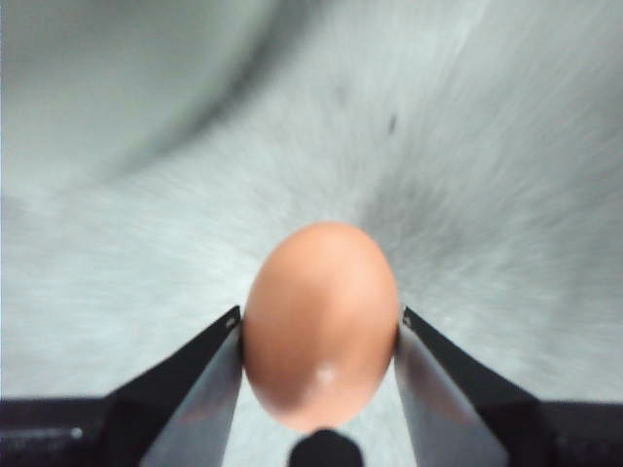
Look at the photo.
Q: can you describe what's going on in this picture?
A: a gripper is holding a brown egg between its two fingers, seen from above. behind it is a blurry grey surface, with a pale rounded shape in the top left corner.
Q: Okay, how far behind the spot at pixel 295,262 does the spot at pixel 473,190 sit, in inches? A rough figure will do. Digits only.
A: 3
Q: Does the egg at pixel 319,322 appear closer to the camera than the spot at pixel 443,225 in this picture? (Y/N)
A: Y.
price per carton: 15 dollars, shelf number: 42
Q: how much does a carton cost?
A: a carton costs 15 dollars.
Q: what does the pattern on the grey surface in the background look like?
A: it's a blurry, mottled mix of lighter and darker grey patches.
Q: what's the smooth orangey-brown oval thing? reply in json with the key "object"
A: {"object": "egg"}
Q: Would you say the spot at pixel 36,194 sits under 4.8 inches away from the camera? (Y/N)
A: N.
